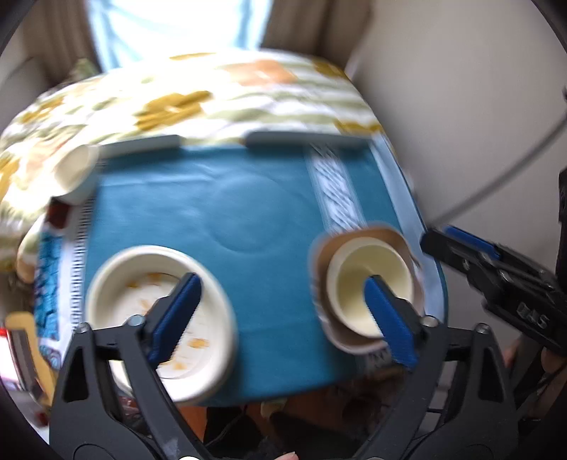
The distance from the camera to point (229, 294) comes out to 260 mm.
Relative to the camera, point (365, 199) sits at a depth of 364 mm.
The camera depth at point (388, 329) is 81 mm.
